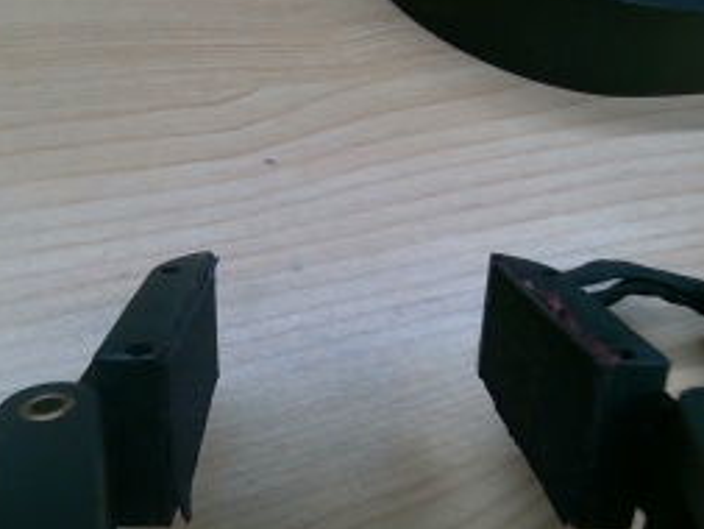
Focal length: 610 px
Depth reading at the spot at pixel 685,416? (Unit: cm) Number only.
7
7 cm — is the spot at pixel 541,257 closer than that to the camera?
nope
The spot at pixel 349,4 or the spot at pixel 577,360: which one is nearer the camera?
spot at pixel 577,360
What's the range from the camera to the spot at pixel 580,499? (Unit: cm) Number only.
8
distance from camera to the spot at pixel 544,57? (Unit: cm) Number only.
18
